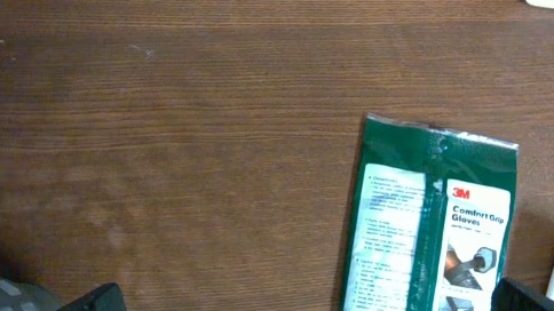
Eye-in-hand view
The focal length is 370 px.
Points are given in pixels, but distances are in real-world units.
* **distance point (414, 122) to point (23, 113):** 33.7 cm.
* **point (78, 253) z-depth:** 31.1 cm.
* **d(point (377, 157), point (78, 253)):** 25.8 cm.
* **point (377, 157) observed depth:** 31.5 cm.
